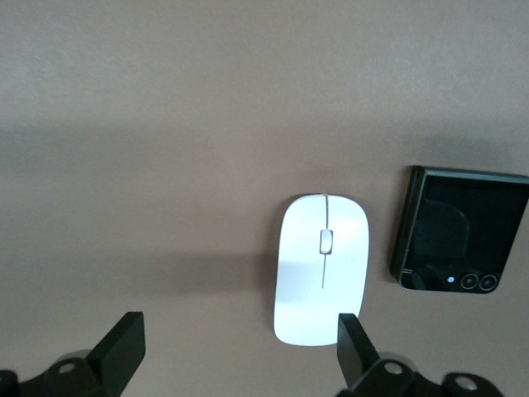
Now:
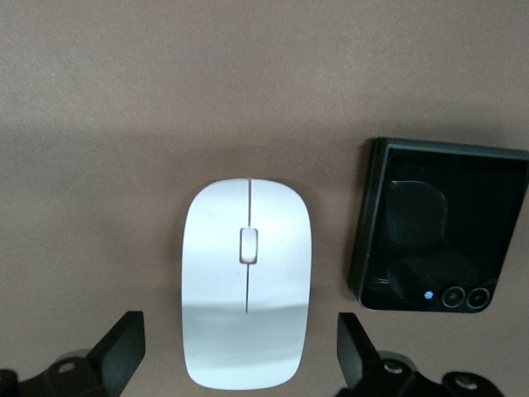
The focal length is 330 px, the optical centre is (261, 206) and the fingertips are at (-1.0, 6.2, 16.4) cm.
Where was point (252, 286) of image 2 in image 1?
[327, 269]
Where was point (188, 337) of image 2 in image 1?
[280, 302]
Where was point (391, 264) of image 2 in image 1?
[424, 257]
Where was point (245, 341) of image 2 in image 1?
[319, 308]
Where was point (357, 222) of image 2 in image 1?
[398, 225]
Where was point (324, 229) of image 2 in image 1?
[375, 230]
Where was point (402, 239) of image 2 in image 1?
[432, 239]
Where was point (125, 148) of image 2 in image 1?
[239, 170]
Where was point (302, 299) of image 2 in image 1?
[361, 281]
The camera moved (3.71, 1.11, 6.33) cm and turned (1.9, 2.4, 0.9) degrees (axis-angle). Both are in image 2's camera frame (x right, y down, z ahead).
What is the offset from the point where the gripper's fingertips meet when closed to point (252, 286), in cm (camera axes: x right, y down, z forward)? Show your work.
Match in image 1: (327, 269)
Lens distortion: small
Without the rotation = (327, 269) rotated by (-1.9, -2.4, -0.9) degrees = (314, 279)
Shift in x = 314 - 252 = 62 px
Pixels from centre = 314 - 261 = 53 px
Depth = (focal length × move right - pixels from centre × move ahead) / shift = (330 × 3.71 - 53 × 6.33) / 62 = (1224.3 - 335.49) / 62 = 888.81 / 62 = 14.3 cm
Right of the camera = (x - centre x) × depth / focal length = (252 - 261) × 14.3 / 330 = -0.4 cm
Down from the camera = (y - centre y) × depth / focal length = (286 - 206) × 14.3 / 330 = 3.5 cm
Offset = (right, down, depth) - fingertips = (-0.4, 3.5, 14.3) - (-1.0, 6.2, 16.4) = (0.6, -2.7, -2.1) cm
Is that point where the fingertips would close? no
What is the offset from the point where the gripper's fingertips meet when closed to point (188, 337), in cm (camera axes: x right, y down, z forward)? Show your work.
Match in image 1: (280, 302)
Lens distortion: small
Without the rotation = (280, 302) rotated by (-1.9, -2.4, -0.9) degrees = (268, 314)
Shift in x = 268 - 188 = 80 px
Pixels from centre = 268 - 261 = 7 px
Depth = (focal length × move right - pixels from centre × move ahead) / shift = (330 × 3.71 - 7 × 6.33) / 80 = (1224.3 - 44.31) / 80 = 1179.99 / 80 = 14.7 cm
Right of the camera = (x - centre x) × depth / focal length = (188 - 261) × 14.7 / 330 = -3.3 cm
Down from the camera = (y - centre y) × depth / focal length = (337 - 206) × 14.7 / 330 = 5.8 cm
Offset = (right, down, depth) - fingertips = (-3.3, 5.8, 14.7) - (-1.0, 6.2, 16.4) = (-2.3, -0.4, -1.7) cm
Is that point where the fingertips would close? maybe
